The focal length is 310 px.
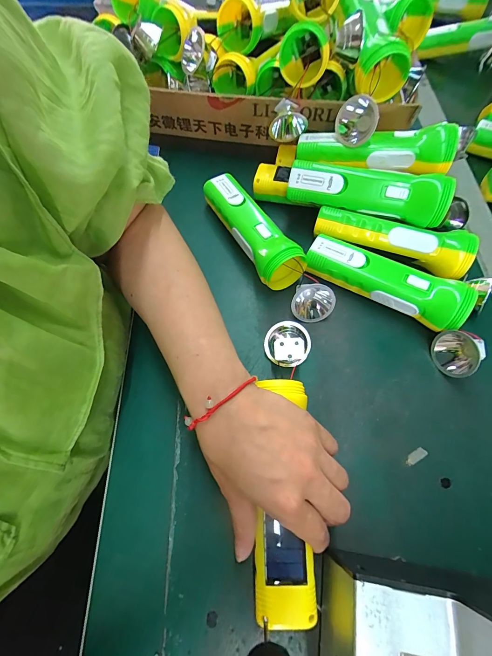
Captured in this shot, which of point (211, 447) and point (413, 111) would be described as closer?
point (211, 447)

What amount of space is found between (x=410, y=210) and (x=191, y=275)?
0.245m

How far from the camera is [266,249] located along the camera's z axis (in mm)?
327

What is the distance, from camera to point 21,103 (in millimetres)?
144

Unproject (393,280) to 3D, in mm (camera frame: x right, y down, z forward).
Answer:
(150, -49, 314)

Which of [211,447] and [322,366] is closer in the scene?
[211,447]

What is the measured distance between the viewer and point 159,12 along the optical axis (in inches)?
15.86

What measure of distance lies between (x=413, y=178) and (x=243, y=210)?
18.2 cm

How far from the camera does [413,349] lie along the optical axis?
0.321 meters

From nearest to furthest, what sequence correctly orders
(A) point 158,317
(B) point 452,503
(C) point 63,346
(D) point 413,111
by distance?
(C) point 63,346
(A) point 158,317
(B) point 452,503
(D) point 413,111

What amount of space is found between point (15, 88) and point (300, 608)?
339 millimetres

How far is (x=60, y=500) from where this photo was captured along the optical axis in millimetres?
233

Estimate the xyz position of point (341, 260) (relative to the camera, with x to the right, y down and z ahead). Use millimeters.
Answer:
(102, -72, 330)

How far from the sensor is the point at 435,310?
11.90 inches

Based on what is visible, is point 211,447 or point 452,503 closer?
point 211,447

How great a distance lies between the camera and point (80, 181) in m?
0.165

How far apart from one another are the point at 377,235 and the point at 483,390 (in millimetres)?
189

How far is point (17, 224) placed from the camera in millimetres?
162

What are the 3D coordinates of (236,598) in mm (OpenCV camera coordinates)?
(-7, 206, 235)

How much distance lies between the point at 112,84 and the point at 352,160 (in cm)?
26.9

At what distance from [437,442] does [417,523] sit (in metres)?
0.072

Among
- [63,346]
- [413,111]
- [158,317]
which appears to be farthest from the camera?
[413,111]

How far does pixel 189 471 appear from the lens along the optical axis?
27.3cm
